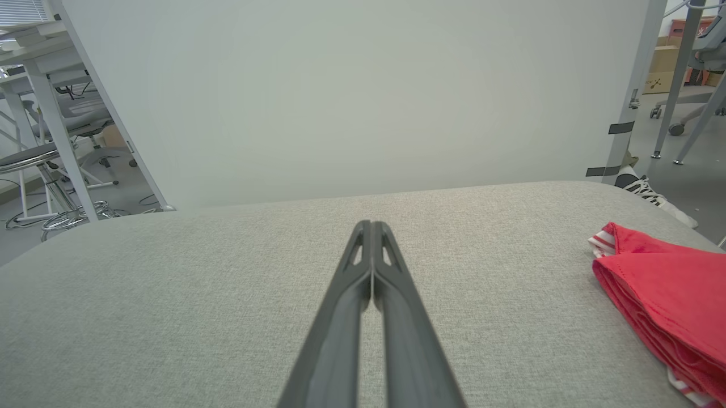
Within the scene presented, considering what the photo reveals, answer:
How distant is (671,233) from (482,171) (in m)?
0.354

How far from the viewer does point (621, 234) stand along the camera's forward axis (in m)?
0.254

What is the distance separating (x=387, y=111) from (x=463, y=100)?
0.157m

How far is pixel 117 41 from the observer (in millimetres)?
621

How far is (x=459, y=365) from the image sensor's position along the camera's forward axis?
0.203 meters

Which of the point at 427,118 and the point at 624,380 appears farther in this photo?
the point at 427,118

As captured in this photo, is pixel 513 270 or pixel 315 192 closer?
pixel 513 270

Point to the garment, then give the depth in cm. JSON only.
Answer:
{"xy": [669, 294], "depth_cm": 20.0}

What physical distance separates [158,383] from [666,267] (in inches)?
17.06

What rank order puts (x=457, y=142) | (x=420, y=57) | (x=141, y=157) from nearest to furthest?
(x=420, y=57)
(x=457, y=142)
(x=141, y=157)

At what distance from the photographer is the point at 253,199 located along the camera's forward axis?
0.794 m

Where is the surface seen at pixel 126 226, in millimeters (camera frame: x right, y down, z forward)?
(-434, 44, 502)

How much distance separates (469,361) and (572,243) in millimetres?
190

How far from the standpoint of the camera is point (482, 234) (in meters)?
0.328

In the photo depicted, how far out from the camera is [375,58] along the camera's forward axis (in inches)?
21.62

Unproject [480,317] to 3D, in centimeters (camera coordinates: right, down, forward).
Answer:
(10.0, 9.7, 23.5)

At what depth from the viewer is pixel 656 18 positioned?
17.36 inches

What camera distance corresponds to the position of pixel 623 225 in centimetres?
31.9
